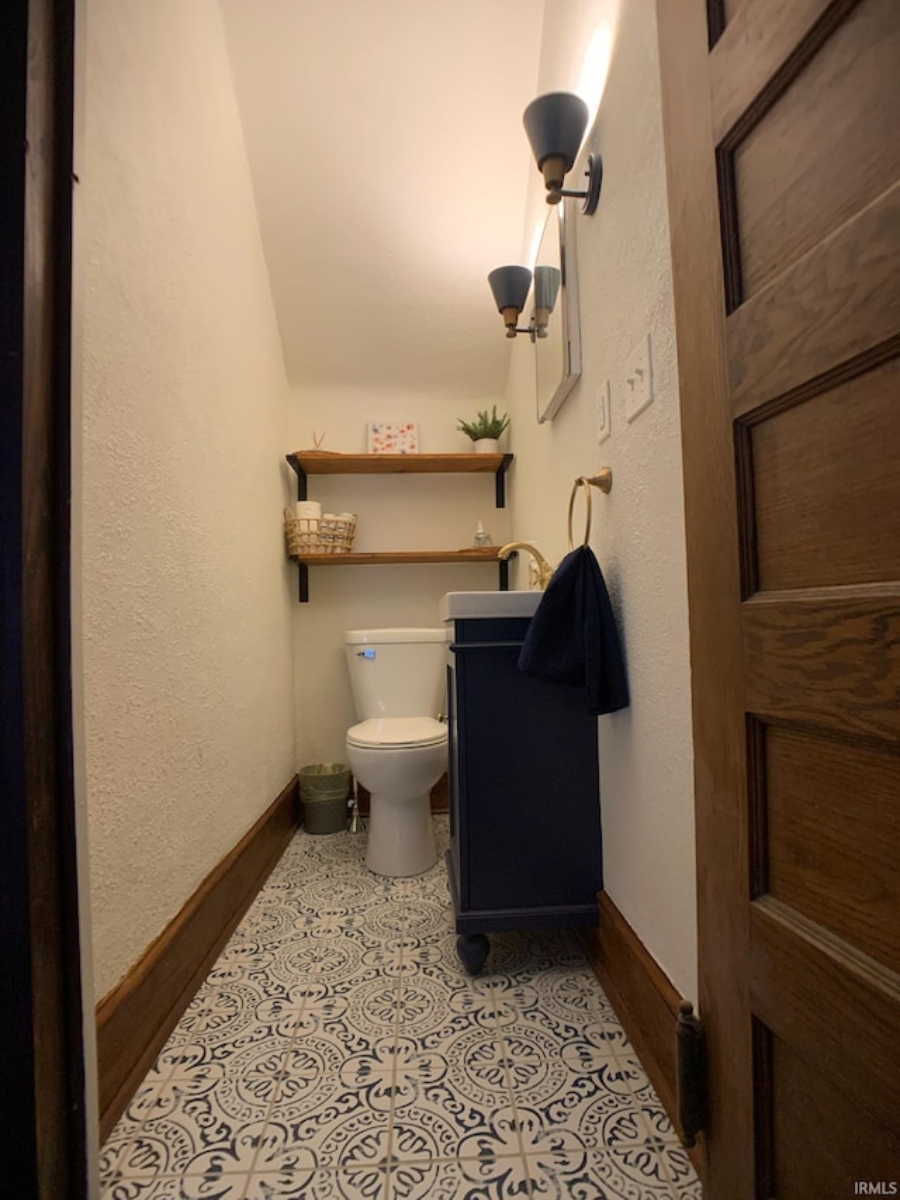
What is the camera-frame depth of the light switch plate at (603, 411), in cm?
122.4
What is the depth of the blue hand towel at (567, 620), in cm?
116.8
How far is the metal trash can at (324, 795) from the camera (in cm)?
225.4
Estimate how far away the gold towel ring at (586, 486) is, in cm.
121.8
